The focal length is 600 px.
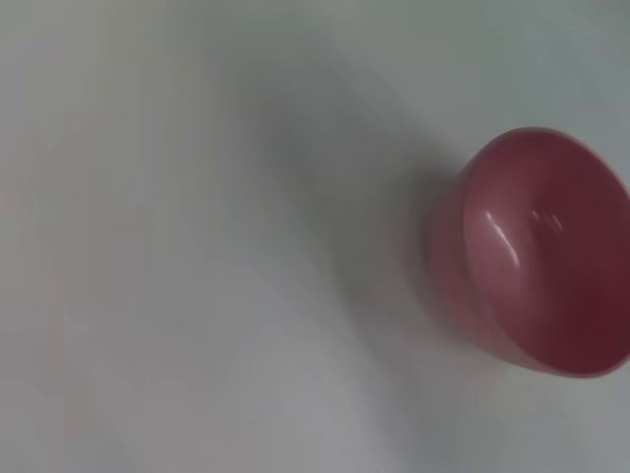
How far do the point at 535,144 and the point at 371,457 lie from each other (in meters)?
0.209

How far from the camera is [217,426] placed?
0.995 ft

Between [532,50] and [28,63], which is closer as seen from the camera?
[28,63]

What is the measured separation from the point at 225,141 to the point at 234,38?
2.74 inches

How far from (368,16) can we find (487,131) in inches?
4.62

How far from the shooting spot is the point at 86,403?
282 mm

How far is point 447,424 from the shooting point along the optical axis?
14.10 inches

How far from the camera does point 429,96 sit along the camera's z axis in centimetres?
42.3

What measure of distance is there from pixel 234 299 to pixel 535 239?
20.7 centimetres

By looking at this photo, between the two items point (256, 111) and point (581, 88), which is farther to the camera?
point (581, 88)

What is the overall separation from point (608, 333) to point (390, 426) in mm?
139

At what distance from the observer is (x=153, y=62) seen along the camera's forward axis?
34.5 cm

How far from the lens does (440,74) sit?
0.433 m

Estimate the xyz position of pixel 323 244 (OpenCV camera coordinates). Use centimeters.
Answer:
(0.5, 0.1, 35.7)

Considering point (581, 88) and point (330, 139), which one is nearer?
point (330, 139)

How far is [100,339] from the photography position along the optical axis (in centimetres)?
29.4

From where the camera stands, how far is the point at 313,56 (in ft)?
1.283

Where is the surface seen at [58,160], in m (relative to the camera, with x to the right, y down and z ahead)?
(-0.129, -0.042, 0.307)

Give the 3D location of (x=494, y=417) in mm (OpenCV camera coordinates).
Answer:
(111, 107, 373)

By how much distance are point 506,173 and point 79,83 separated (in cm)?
25.8

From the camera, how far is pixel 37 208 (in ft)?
0.973
